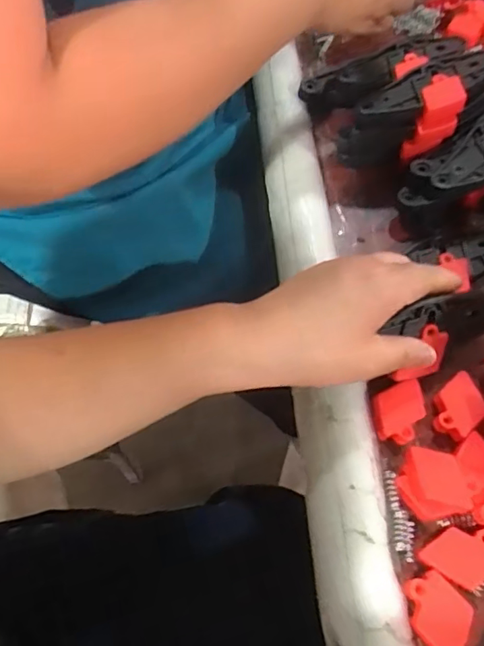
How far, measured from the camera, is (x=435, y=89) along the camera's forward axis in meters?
0.395

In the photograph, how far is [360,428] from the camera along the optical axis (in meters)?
0.331

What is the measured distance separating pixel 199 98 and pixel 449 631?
32.4 centimetres

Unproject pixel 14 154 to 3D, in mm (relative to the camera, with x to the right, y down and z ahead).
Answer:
(-110, -81, 250)

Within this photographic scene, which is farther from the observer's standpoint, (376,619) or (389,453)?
(389,453)

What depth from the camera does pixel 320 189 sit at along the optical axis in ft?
1.387

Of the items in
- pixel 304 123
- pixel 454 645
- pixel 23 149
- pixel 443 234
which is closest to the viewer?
pixel 23 149

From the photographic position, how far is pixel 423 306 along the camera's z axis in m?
0.336

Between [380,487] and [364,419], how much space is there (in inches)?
1.60

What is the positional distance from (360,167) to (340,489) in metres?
0.257

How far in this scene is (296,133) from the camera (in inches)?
17.38

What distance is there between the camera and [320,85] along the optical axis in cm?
45.6

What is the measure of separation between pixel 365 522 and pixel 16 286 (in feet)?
1.069

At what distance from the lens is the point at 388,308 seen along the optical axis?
0.984 feet

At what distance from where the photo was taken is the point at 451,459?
31.5 cm

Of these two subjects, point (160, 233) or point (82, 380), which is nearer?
point (82, 380)

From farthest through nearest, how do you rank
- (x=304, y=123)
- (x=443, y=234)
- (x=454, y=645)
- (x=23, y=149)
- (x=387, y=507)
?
(x=304, y=123) > (x=443, y=234) > (x=387, y=507) > (x=454, y=645) > (x=23, y=149)

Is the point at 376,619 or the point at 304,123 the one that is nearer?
the point at 376,619

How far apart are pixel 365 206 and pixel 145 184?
176 mm

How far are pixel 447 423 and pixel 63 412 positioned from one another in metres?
0.233

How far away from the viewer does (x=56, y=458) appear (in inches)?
11.98

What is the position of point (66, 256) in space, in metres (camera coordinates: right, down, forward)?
(-0.137, -0.052, 0.408)

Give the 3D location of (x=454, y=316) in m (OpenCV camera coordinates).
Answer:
(0.140, -0.004, 0.353)
